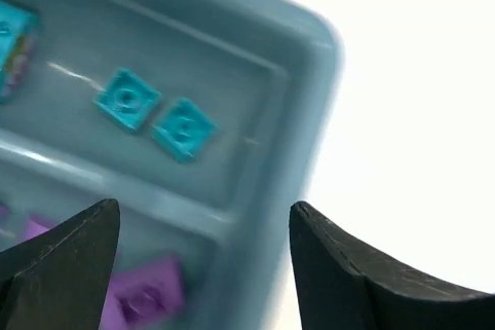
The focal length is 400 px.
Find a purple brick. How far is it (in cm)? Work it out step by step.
Pixel: (145, 295)
Endpoints: (131, 272), (148, 323)
Size in the image = sqrt((148 - 131)^2 + (323 - 272)^2) = 54 px
True size ≈ 3.5 cm
Distance = focal length * true size / size in the image = 400 * 3.5 / 54 = 25.9 cm
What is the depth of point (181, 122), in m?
0.279
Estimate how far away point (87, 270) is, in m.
0.115
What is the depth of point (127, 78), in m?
0.274
